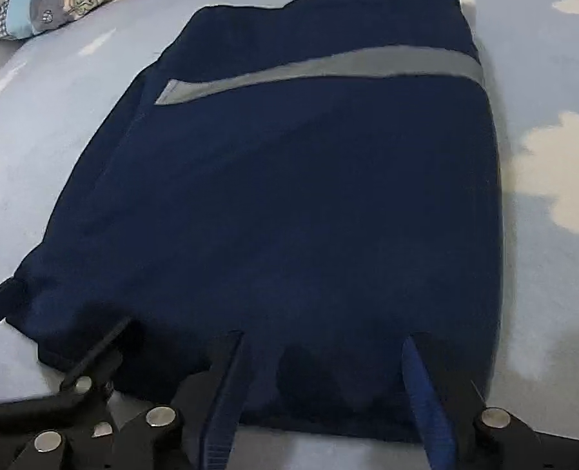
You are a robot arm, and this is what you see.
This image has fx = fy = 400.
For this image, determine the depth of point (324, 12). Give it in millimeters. 266 millimeters
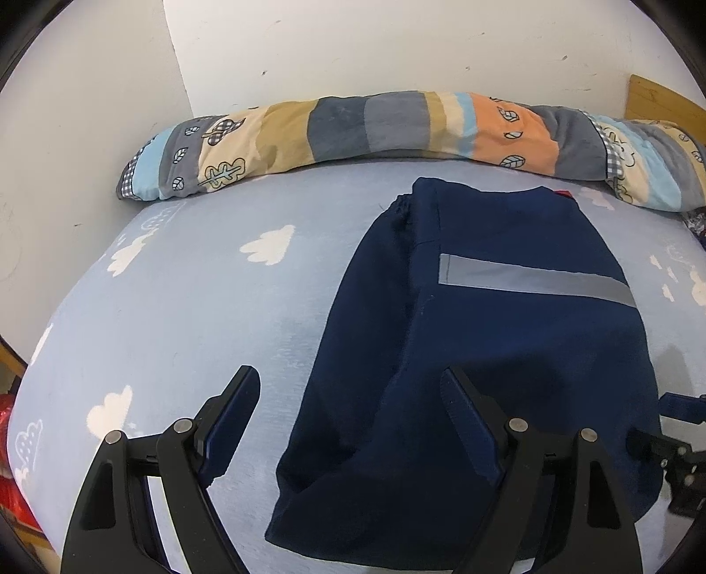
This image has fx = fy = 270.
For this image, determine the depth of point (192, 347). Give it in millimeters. 233 millimeters
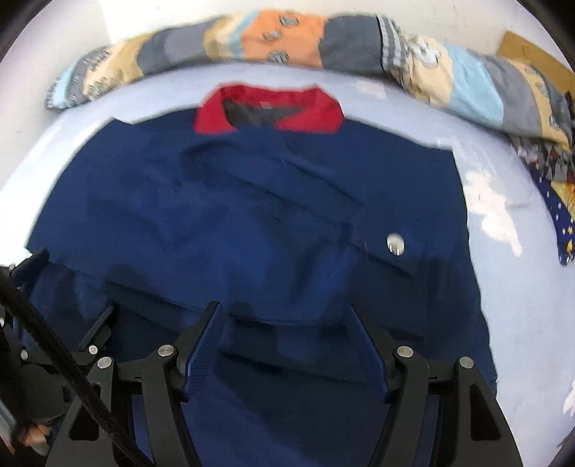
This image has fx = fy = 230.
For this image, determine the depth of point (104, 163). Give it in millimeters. 185 millimeters
